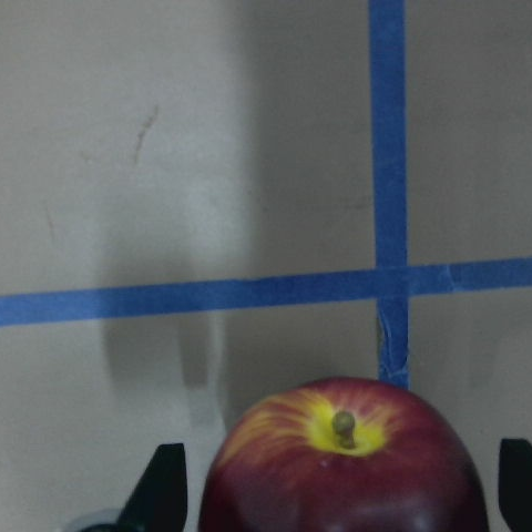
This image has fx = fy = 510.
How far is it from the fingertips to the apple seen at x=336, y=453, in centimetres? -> Around 1.9 centimetres to the apple seen at x=336, y=453.
